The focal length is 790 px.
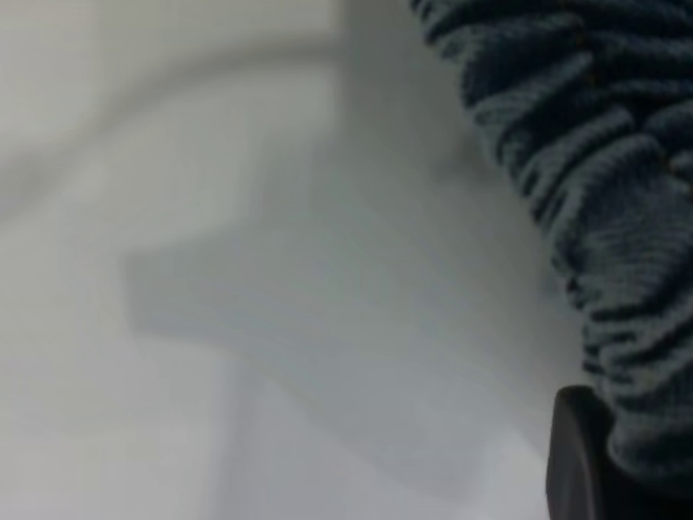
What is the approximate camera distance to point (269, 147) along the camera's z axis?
24.5 centimetres

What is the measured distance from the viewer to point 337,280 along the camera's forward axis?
0.256 metres

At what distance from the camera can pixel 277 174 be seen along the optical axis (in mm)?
247

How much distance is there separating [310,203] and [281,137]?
22 mm

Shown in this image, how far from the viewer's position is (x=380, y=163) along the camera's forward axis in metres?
0.248

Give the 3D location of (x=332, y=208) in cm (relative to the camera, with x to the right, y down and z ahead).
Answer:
(-0.5, -1.6, 25.1)

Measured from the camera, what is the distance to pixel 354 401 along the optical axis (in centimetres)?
26.4

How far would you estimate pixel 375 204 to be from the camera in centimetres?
25.2

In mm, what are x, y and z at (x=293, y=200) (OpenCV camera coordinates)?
(-17, -19, 250)

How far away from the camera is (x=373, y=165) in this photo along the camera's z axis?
9.78 inches

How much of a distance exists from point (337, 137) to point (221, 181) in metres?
0.038

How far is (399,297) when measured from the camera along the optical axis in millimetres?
258

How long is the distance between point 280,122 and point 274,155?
10 millimetres

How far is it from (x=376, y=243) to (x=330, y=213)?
0.018m

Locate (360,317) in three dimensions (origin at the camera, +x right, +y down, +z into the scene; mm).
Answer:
(5, 19, 258)

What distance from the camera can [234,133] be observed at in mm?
243

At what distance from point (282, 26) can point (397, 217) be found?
0.222 feet
